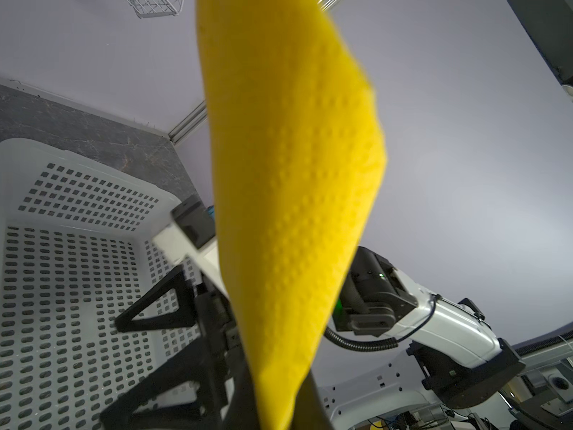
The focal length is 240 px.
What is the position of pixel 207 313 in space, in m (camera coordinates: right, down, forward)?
(-0.066, 0.076, 0.195)

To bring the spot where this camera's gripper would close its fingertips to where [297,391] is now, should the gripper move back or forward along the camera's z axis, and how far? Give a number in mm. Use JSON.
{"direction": "back", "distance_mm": 28}

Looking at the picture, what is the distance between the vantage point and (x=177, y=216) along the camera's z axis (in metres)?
0.175

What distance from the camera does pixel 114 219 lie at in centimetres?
39.3

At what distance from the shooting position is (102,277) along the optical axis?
1.175ft

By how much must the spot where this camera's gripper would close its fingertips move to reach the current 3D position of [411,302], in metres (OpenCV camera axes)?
(0.143, 0.040, 0.181)

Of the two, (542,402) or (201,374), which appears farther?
(542,402)

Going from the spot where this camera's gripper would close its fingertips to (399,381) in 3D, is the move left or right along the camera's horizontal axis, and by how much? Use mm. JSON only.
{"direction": "right", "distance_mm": 42}

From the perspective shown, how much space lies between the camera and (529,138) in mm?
635

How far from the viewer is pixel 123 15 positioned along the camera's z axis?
1.415 ft

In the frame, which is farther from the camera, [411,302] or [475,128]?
[475,128]

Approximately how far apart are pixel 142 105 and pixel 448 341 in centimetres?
78.3

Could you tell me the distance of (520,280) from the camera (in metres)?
0.662

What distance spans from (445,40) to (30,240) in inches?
37.21

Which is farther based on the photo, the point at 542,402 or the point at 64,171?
the point at 542,402

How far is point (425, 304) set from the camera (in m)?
0.295

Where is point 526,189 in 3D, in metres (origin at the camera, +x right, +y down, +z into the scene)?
(0.594, -0.061, 0.643)

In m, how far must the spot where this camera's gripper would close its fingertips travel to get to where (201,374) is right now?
0.095

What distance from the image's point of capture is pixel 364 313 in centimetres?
24.9

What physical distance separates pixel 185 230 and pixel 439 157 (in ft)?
2.326

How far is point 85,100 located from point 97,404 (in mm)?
648

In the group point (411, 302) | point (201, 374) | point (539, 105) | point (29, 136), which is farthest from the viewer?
point (539, 105)

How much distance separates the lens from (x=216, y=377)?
0.527ft

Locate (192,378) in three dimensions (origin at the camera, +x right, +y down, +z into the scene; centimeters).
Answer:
(-6.4, 10.2, 15.8)

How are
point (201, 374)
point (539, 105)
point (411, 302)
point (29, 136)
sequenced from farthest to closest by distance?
point (539, 105) → point (29, 136) → point (411, 302) → point (201, 374)

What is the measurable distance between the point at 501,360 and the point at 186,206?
447 millimetres

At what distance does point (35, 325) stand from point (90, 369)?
8.3cm
